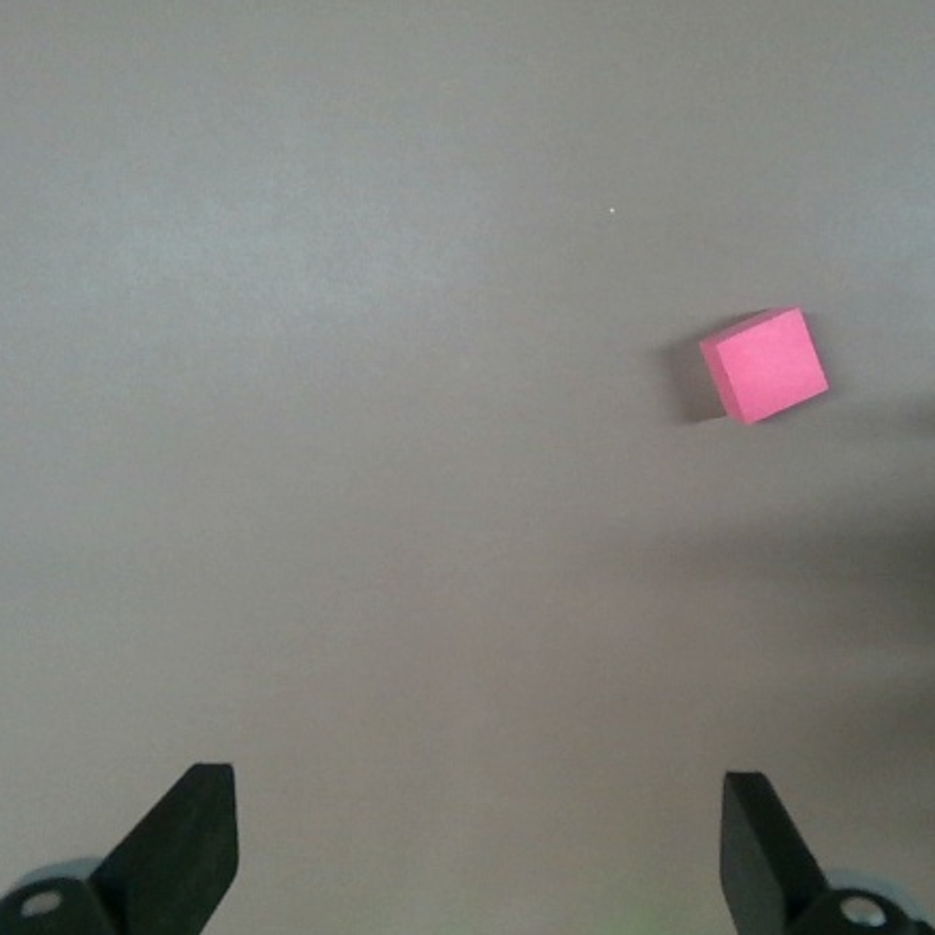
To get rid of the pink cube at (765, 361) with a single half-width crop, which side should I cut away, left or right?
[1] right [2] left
[1] right

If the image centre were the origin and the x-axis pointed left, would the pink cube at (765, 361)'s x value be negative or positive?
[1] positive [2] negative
[2] negative

